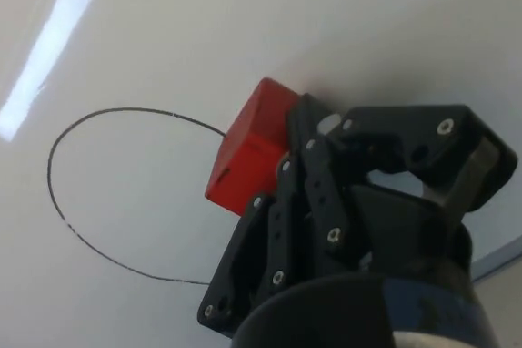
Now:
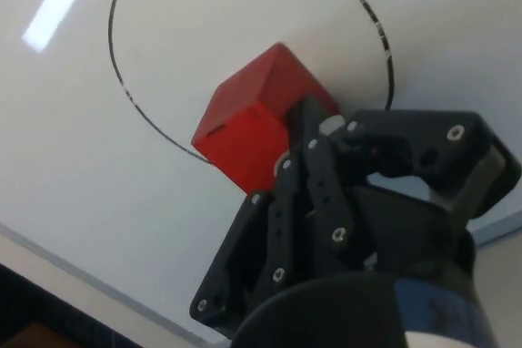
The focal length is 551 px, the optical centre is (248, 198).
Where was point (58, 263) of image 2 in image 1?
out of view
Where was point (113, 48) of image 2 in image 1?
[54, 194]
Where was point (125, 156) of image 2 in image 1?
[74, 275]
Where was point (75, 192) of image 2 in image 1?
[34, 308]
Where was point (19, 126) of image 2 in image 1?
out of view
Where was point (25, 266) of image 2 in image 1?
out of view
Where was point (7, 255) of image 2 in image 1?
out of view
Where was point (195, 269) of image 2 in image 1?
out of view
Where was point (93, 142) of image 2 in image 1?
[45, 266]
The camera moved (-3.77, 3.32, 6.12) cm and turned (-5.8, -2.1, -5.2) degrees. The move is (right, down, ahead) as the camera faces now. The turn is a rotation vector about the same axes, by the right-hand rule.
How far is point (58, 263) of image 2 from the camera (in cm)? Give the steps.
Same point in image 1: out of view, so can't triangulate
Depth ≈ 51.7 cm
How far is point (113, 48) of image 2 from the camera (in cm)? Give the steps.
Same point in image 1: (54, 194)
Lens distortion: small
Corrected for the turn = (54, 194) rotated by (5.8, 2.1, 5.2) degrees = (79, 122)
Parallax in y = 122 − 48 = 74 px
Pixels from centre = 122 − 198 = -76 px
Depth = (focal length × move down − pixels from centre × move ahead) ÷ parallax = (551 × 3.32 − (-76) × 6.12) ÷ 74 = (1829.32 − (-465.12)) ÷ 74 = 2294.44 ÷ 74 = 31.0 cm
